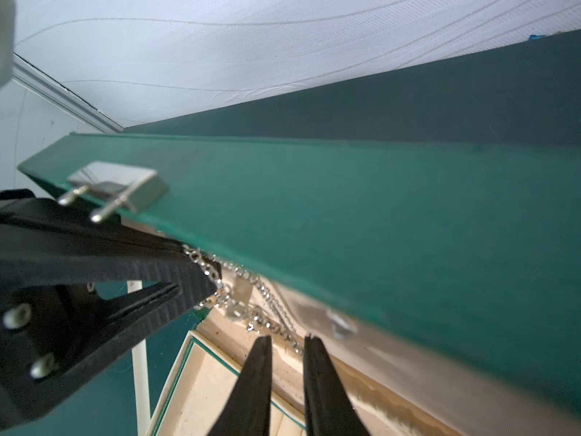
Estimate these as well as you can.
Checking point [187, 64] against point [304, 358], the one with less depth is point [304, 358].
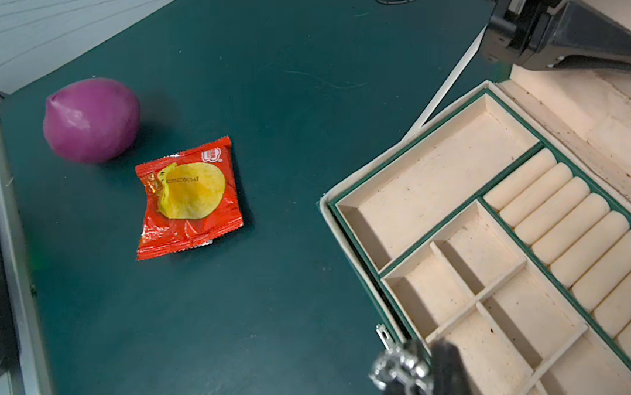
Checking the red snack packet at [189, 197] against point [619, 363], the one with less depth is point [619, 363].
